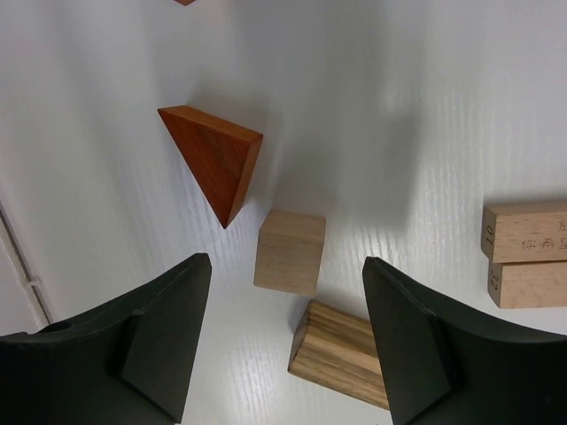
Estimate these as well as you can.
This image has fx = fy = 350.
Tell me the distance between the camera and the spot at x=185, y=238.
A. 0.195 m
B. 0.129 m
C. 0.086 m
A.
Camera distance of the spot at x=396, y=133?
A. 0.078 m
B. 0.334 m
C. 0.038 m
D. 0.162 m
D.
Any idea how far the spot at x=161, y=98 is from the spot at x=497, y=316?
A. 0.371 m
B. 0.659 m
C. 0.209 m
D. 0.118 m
C.
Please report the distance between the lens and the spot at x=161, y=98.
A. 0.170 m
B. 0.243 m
A.
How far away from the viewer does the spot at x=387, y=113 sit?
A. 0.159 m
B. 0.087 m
A.
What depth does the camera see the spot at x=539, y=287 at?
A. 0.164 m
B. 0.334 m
A.
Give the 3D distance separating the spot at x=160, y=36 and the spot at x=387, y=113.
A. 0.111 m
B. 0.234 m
A.
